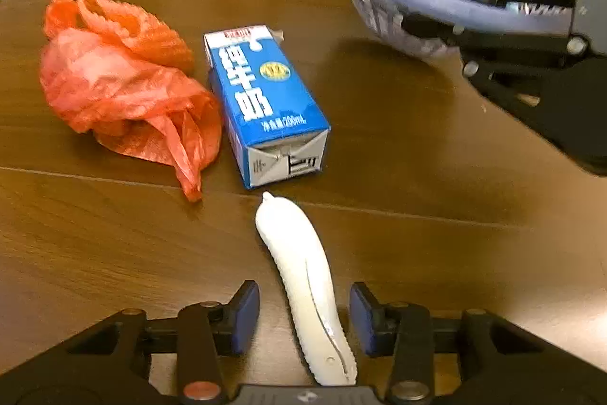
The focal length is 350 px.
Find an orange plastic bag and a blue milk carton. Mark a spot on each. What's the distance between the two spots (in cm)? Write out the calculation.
Orange plastic bag: at (113, 64), depth ≈ 17.4 cm
Blue milk carton: at (277, 126), depth ≈ 18.3 cm
Gap across the image ≈ 10.8 cm
Depth gap = 18.3 - 17.4 = 0.9 cm
Straight-line distance = sqrt(gap across the image^2 + depth gap^2) = sqrt(10.8^2 + 0.9^2) = 10.8 cm
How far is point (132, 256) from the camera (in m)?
0.173
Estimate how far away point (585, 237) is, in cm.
23.7
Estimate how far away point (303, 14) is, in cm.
34.4
